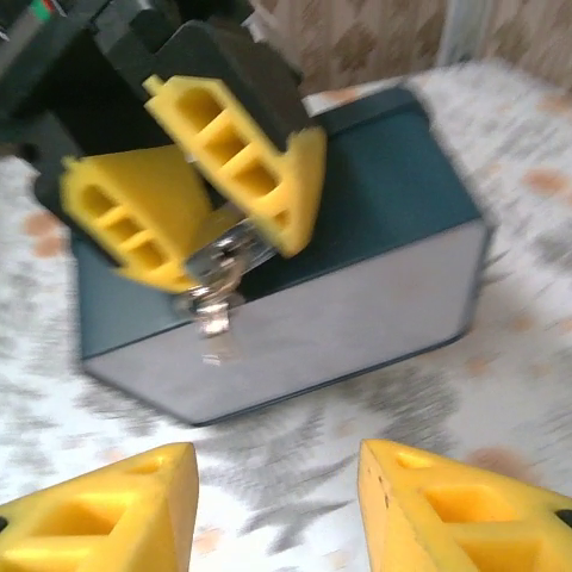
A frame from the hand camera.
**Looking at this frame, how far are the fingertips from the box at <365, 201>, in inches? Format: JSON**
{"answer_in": 4.3}

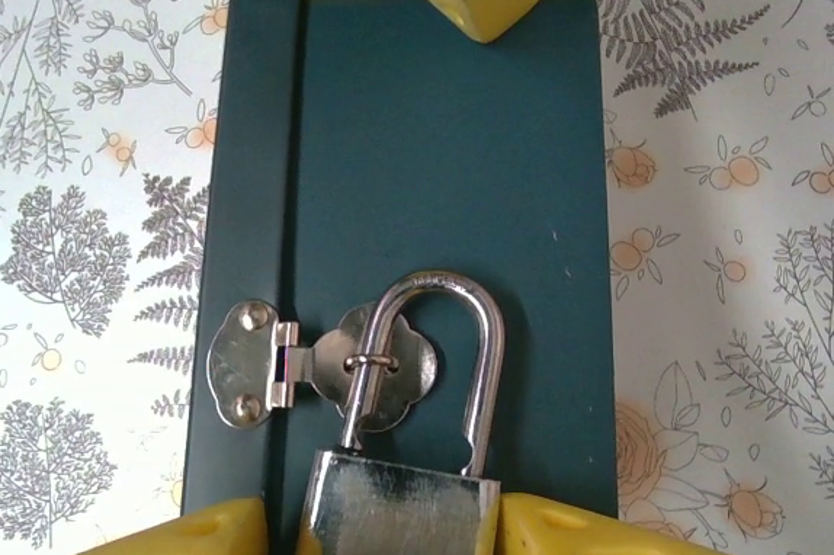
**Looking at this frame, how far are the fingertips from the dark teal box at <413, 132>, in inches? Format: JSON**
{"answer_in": 2.8}

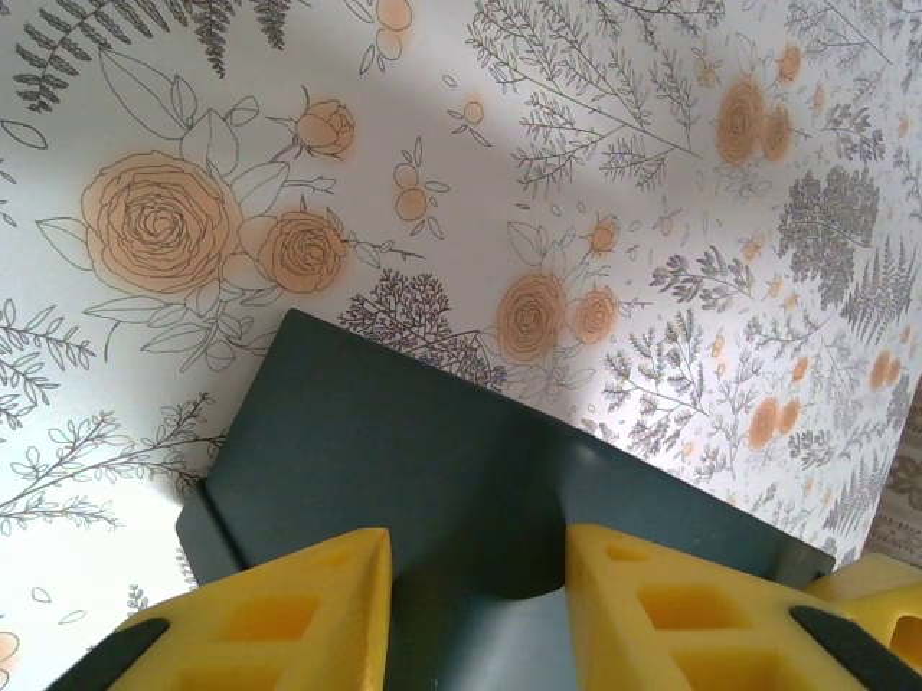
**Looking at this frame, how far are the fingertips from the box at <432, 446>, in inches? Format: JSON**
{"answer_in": 0.8}

